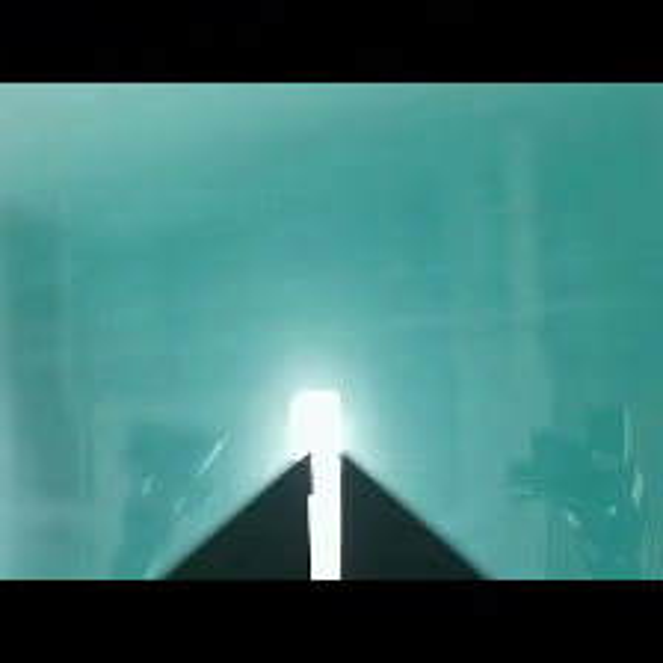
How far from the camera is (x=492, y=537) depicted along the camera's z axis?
0.42 meters

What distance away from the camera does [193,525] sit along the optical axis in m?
0.49

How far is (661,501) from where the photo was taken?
0.39 metres
